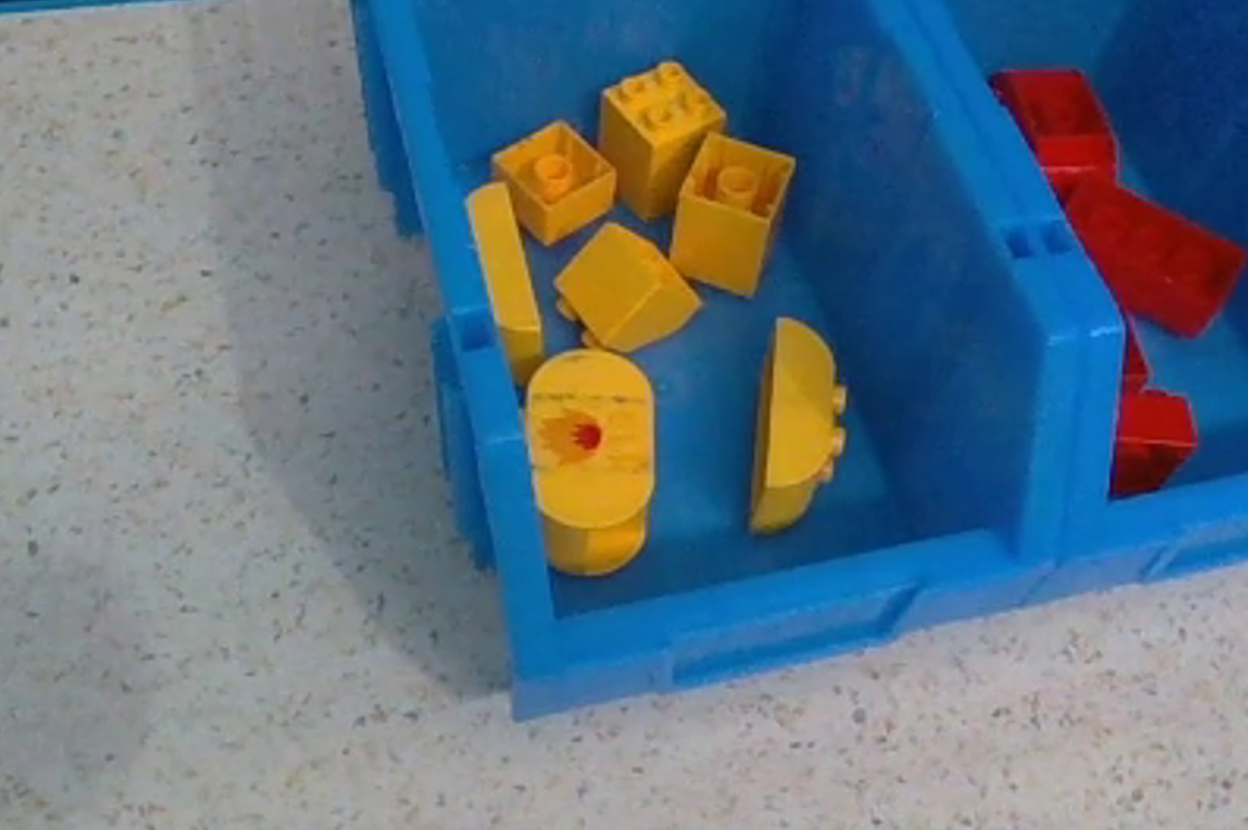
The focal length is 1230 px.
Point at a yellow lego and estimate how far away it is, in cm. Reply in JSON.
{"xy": [586, 397], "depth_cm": 37.3}
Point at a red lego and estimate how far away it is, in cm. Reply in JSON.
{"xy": [1054, 102], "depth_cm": 46.7}
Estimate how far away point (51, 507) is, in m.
0.38
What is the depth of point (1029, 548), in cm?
33.2
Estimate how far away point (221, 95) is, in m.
0.47
